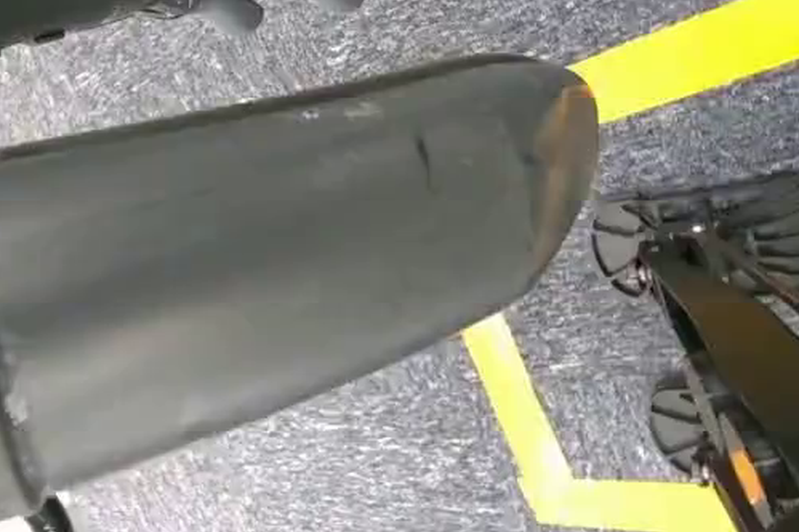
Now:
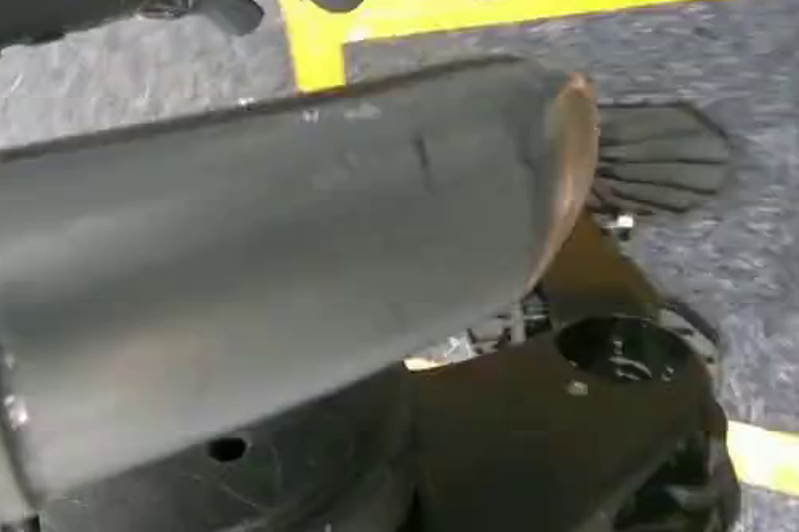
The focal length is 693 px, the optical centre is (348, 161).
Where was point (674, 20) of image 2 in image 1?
[795, 80]
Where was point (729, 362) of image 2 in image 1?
out of view
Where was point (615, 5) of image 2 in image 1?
[726, 80]
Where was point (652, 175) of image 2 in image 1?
out of view
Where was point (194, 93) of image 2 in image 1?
hidden
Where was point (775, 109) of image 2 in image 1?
out of view
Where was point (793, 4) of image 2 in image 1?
out of view
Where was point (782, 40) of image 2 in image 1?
out of view
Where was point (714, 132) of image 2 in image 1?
out of view
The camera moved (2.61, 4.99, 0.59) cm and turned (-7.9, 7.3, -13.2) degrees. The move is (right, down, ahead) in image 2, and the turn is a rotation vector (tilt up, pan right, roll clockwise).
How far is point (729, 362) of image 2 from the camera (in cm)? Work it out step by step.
Match in image 1: out of view, so can't triangulate
Depth ≈ 60.2 cm
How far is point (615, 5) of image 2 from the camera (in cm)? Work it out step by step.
Match in image 1: (726, 80)
Lens distortion: small
Without the rotation = (726, 80) rotated by (7.9, -7.3, 13.2) degrees = (643, 66)
Shift in y = 66 − 5 = 61 px
Pixels from centre = 66 − 161 = -95 px
Depth = (focal length × move down − pixels from centre × move ahead) ÷ shift = (693 × 4.99 − (-95) × 0.59) ÷ 61 = (3458.07 − (-56.05)) ÷ 61 = 3514.12 ÷ 61 = 57.6 cm
